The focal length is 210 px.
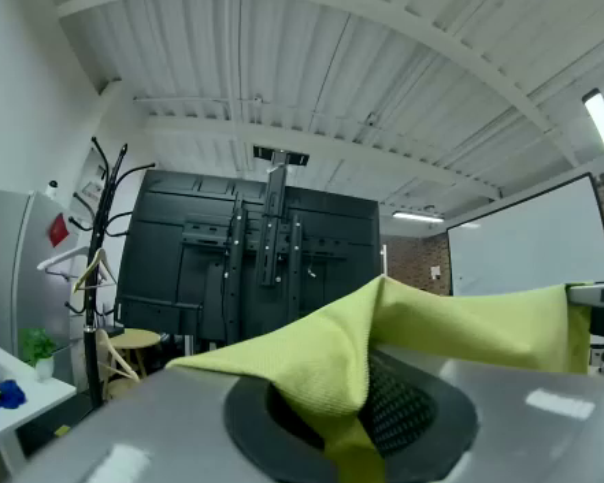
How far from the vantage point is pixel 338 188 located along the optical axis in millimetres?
3489

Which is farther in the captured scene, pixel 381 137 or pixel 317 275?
pixel 381 137

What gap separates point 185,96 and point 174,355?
9.244ft

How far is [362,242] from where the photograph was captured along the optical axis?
0.964 meters

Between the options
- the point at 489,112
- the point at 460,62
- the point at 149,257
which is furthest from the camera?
the point at 489,112

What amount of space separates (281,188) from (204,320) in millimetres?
602

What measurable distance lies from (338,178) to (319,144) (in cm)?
100.9

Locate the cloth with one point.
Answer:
(495, 320)

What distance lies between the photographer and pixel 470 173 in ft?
8.158

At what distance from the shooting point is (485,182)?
8.735 ft

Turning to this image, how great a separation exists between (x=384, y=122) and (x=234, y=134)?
162.3 centimetres

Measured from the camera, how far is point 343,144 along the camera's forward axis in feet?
7.546

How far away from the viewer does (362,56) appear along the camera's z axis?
1.250m

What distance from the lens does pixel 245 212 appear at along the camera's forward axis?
0.773 m

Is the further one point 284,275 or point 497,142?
point 497,142

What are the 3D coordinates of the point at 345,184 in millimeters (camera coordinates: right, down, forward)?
(724, -976, 3349)

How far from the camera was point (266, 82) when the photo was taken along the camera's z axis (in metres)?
1.607

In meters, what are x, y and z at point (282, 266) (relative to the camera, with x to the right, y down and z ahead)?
(-0.078, 0.100, 0.839)
